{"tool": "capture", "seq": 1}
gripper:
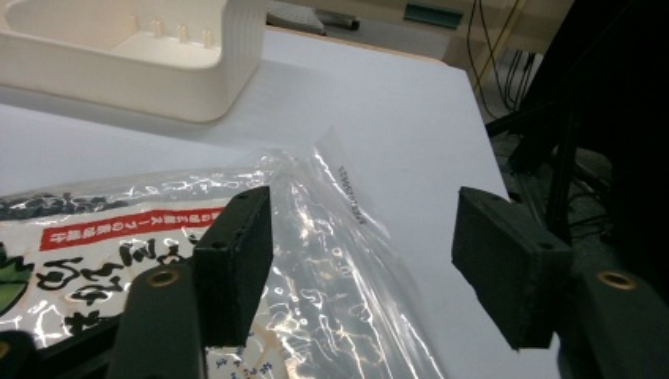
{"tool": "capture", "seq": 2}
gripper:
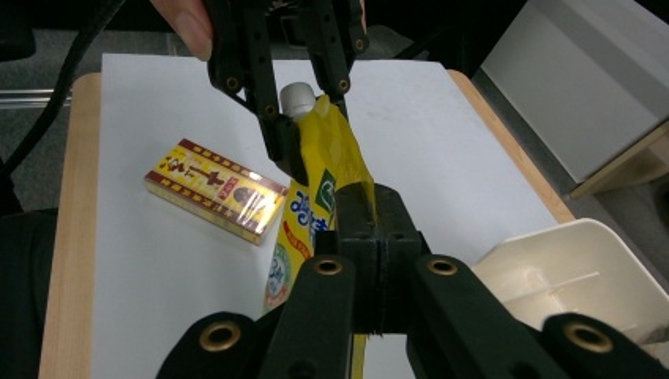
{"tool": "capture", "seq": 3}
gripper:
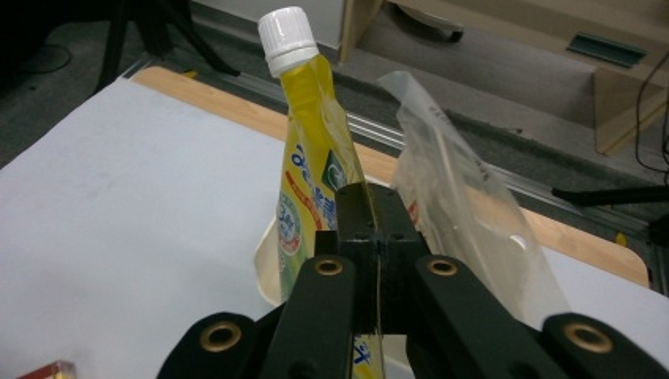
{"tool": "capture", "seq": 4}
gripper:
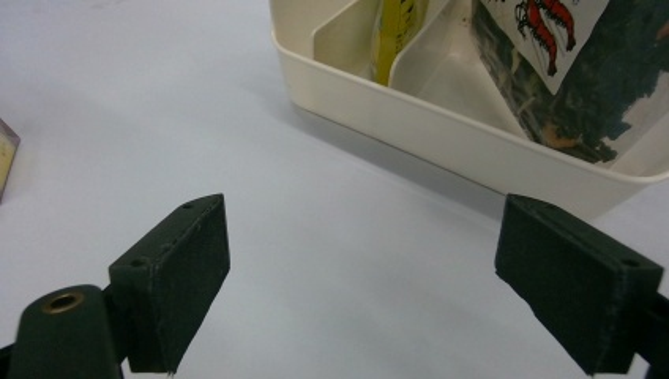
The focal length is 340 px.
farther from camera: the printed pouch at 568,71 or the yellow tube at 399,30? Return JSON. {"estimate": "yellow tube"}
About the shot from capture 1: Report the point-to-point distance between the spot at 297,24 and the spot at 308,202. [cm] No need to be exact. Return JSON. {"estimate_cm": 178}
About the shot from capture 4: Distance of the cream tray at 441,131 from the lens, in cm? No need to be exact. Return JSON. {"estimate_cm": 19}
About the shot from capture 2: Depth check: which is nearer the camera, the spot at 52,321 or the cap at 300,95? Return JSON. {"estimate": "cap at 300,95"}
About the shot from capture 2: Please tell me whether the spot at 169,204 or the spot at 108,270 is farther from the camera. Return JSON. {"estimate": "spot at 169,204"}
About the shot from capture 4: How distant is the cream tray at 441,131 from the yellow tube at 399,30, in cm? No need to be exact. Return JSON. {"estimate_cm": 6}
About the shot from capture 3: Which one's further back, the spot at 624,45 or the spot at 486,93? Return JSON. {"estimate": "spot at 486,93"}
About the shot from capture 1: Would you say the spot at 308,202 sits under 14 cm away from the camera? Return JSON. {"estimate": false}
